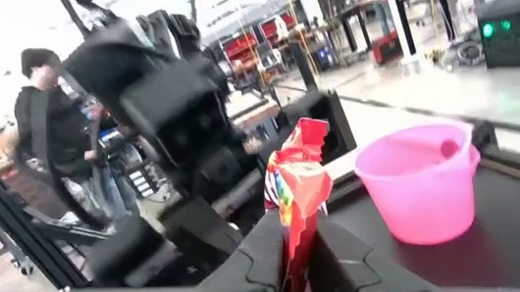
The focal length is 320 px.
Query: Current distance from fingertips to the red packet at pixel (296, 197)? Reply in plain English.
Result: Looks like 0.027 meters.
